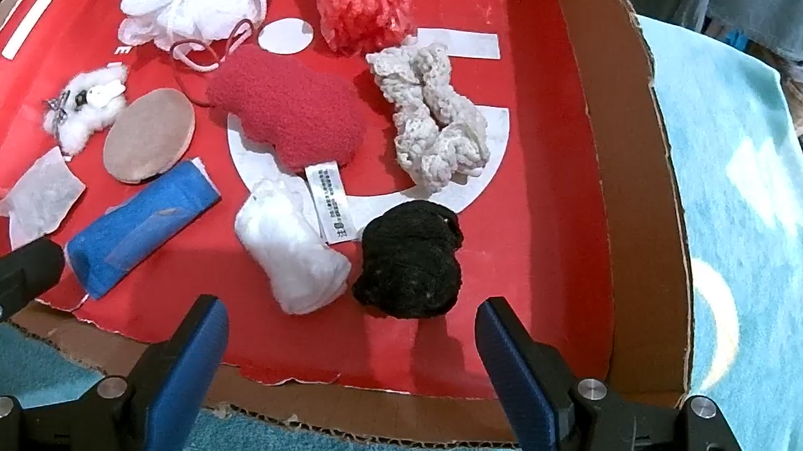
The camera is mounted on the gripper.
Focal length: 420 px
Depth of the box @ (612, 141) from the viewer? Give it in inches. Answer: about 5.1 in
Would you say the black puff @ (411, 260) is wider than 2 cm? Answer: yes
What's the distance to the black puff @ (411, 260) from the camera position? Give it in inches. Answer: about 5.2 in
